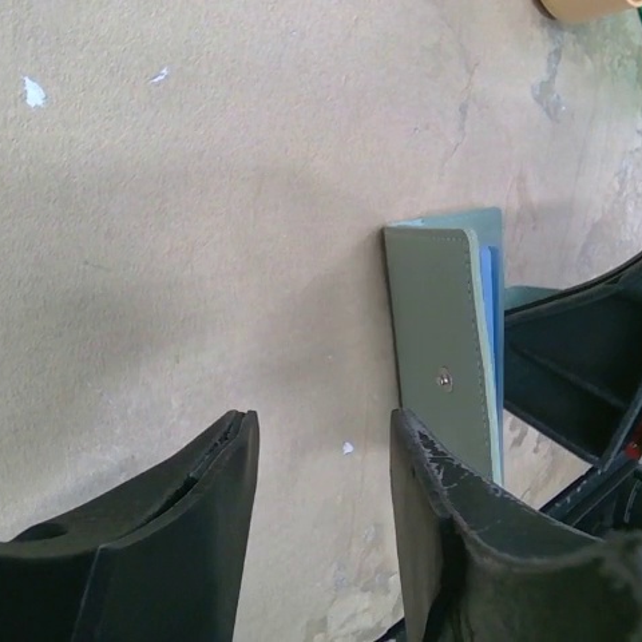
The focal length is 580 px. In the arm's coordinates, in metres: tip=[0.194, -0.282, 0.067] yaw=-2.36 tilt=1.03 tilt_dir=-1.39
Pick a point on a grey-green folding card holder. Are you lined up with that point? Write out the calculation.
Grey-green folding card holder: pixel (444, 248)
Going straight down, the gripper lands at: (207, 395)
Offset right in the picture ≈ 0.076 m
Offset up in the picture ≈ 0.051 m
Picture right, in the arm's axes = (cos(yaw), sin(yaw)) = (cos(-2.36), sin(-2.36)) = (-0.710, -0.704)
Picture up, in the arm's axes = (-sin(yaw), cos(yaw)) = (0.704, -0.710)
Move = offset right * picture right + offset up * picture up = 0.076 * (-0.710, -0.704) + 0.051 * (0.704, -0.710) = (-0.018, -0.090) m
Goal = tip + move = (0.194, -0.282) + (-0.018, -0.090) = (0.176, -0.372) m
Distance to move = sqrt((-0.018)^2 + (-0.090)^2) = 0.092 m
Lined up (within 0.02 m)? 0.092 >= 0.02, so no
